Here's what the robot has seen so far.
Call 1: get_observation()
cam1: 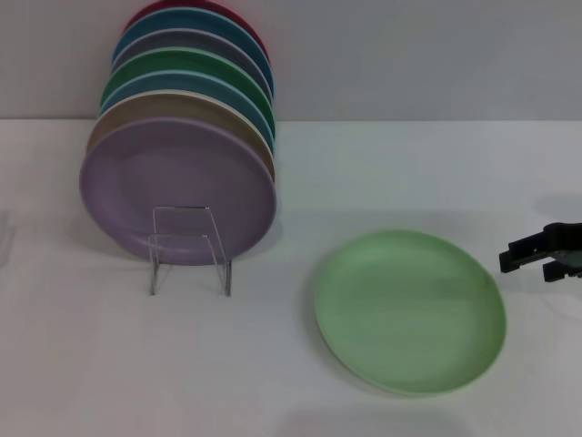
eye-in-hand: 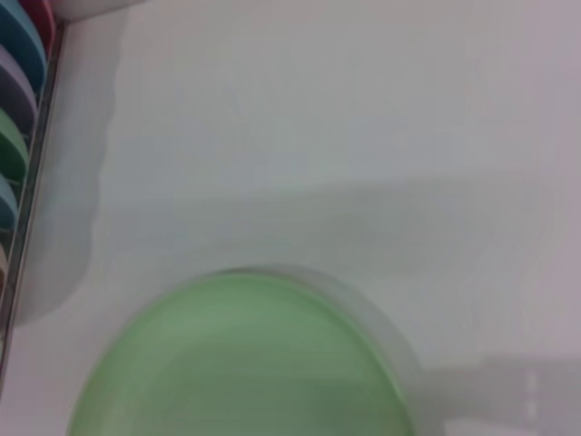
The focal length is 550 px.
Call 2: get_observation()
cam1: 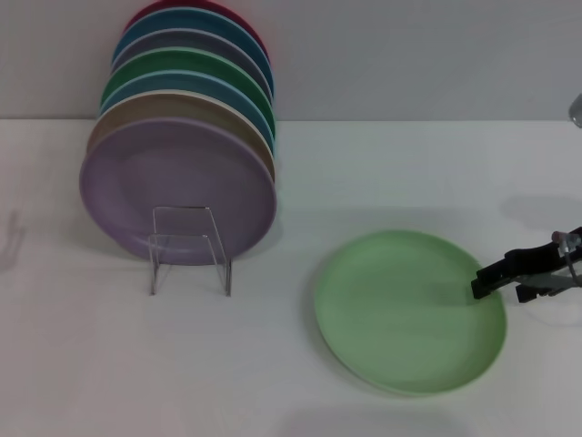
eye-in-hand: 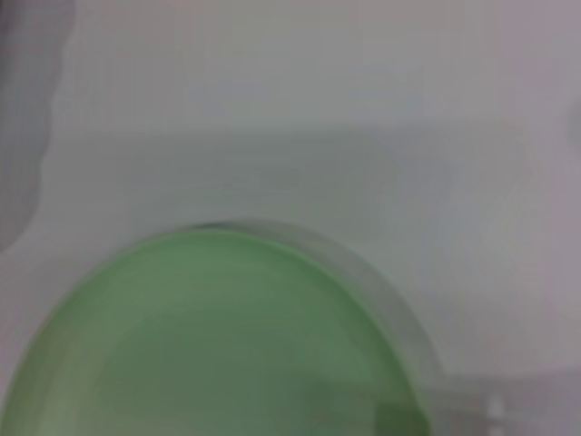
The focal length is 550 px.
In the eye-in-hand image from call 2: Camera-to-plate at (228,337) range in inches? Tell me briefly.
9.5 inches or so.
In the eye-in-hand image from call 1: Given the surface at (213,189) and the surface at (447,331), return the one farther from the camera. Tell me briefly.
Looks like the surface at (213,189).
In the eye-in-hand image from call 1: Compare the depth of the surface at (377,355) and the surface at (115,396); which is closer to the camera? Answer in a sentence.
The surface at (377,355) is closest.
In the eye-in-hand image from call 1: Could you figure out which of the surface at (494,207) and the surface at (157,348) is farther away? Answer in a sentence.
It's the surface at (157,348).
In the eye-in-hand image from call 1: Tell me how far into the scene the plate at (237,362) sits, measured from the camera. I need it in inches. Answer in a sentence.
Its depth is about 11.4 inches.
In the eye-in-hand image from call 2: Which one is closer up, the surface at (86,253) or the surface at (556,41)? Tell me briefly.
the surface at (556,41)
